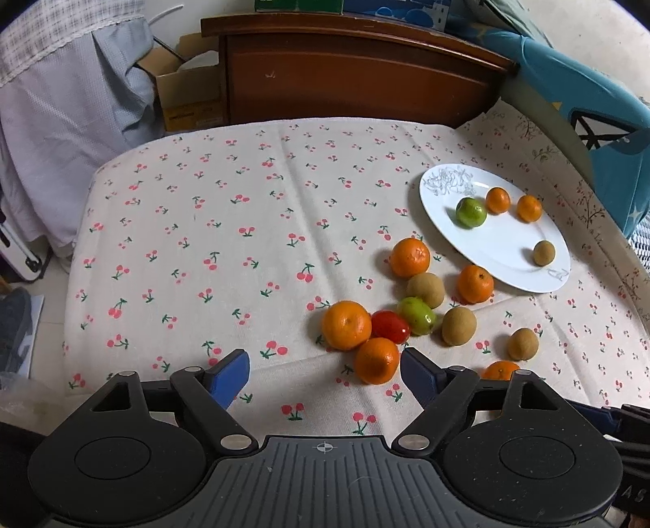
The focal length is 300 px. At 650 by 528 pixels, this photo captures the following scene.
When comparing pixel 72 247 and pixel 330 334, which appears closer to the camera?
pixel 330 334

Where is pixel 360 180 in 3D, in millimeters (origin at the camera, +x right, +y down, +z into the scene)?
(37, -107, 315)

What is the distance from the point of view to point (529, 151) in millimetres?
349

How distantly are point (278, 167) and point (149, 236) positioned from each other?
15.5 cm

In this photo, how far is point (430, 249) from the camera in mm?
265

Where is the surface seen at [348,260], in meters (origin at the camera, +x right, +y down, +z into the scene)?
(0.018, -0.015, 0.245)

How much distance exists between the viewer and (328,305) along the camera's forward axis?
0.219 m

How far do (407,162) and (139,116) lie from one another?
0.493 meters

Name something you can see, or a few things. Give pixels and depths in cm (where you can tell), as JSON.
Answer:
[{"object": "blue pillow", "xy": [585, 106]}, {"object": "orange", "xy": [376, 360], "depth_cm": 17.4}, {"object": "dark wooden headboard", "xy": [358, 77], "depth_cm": 36.9}, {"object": "white plate", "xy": [508, 252], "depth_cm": 27.5}, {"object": "cardboard box", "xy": [191, 98], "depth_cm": 45.0}]

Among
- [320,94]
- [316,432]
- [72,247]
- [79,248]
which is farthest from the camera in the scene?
[72,247]

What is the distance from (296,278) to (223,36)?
13.74 inches

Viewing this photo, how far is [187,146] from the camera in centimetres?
32.3

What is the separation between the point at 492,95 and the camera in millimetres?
394

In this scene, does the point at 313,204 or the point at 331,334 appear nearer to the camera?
the point at 331,334

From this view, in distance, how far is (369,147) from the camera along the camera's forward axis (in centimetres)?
35.9

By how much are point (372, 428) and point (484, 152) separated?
0.446m

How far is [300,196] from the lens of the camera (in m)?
0.287

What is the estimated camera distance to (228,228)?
0.253m
